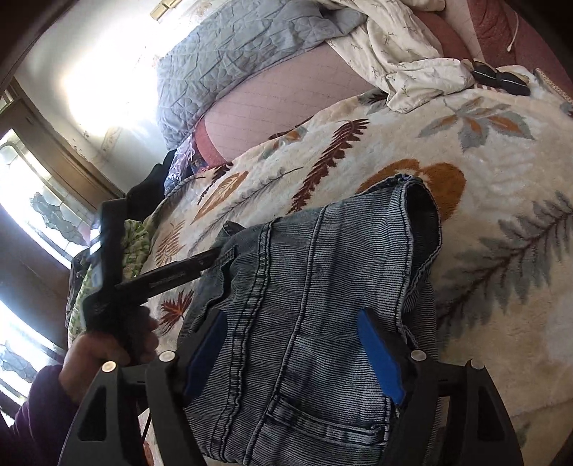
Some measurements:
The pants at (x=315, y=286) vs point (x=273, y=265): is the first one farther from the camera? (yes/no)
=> No.
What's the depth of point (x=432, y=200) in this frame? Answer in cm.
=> 12.0
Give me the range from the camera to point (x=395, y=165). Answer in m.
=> 0.209
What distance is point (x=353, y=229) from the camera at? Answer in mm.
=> 128
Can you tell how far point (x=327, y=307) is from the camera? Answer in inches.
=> 4.5
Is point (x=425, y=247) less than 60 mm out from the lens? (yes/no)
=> No.
